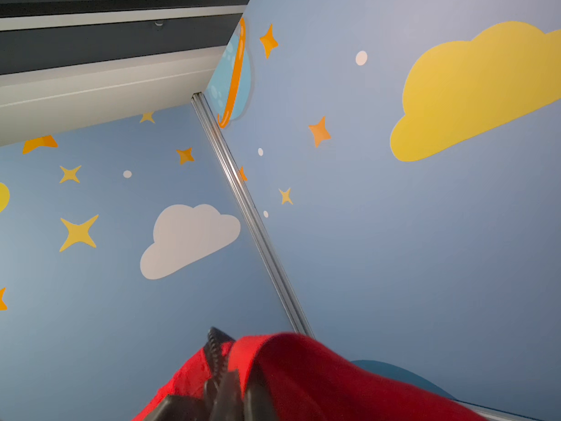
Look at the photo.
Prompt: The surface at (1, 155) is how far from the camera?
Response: 63.6cm

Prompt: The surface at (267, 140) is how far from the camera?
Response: 79.2cm

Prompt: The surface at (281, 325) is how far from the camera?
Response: 93.0cm

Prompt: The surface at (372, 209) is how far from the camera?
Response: 63.0cm

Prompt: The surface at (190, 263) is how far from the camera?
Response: 82.4cm

